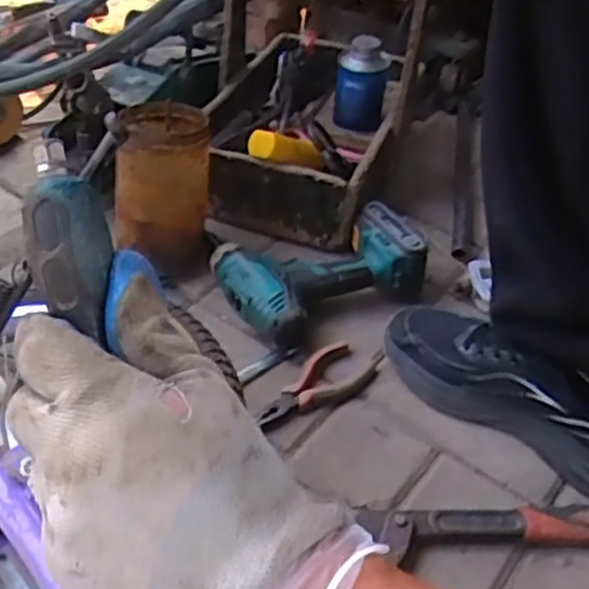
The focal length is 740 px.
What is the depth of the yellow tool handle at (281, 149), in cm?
83.5
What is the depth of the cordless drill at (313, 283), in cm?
80.7
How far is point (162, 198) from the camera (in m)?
0.77
